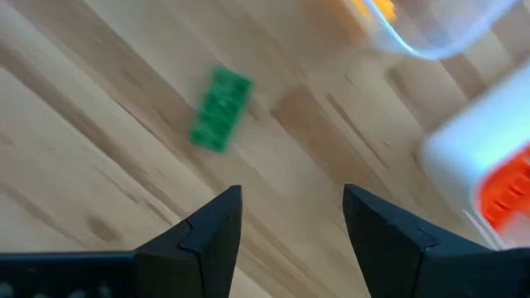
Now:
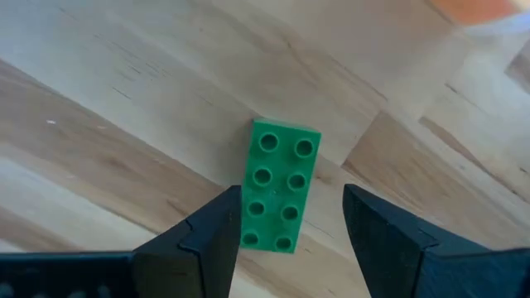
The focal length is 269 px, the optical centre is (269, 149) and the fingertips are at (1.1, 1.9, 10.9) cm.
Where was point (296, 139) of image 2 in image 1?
[235, 79]
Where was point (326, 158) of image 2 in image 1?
[258, 103]
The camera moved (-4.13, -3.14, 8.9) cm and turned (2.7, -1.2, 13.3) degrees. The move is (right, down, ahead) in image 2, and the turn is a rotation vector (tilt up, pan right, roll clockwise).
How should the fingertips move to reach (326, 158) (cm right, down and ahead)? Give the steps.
Same point in image 1: (258, 103)
Lens distortion: small
With the camera's turn undone = (258, 103) rotated by (-2.7, 1.2, -13.3) degrees = (255, 119)
Shift in x = 255 - 326 = -71 px
Pixels from centre = 255 - 269 = -14 px
Depth = (focal length × move right - pixels from centre × move ahead) / shift = (269 × (-4.13) - (-14) × 8.9) / (-71) = (-1110.97 - (-124.6)) / (-71) = -986.37 / (-71) = 13.9 cm
Right of the camera = (x - centre x) × depth / focal length = (326 - 269) × 13.9 / 269 = 2.9 cm
Down from the camera = (y - centre y) × depth / focal length = (158 - 149) × 13.9 / 269 = 0.5 cm
From the fingertips = (right, down, depth) - fingertips = (2.9, 0.5, 13.9) - (1.1, 1.9, 10.9) = (1.8, -1.4, 3.0) cm
Between the fingers? no
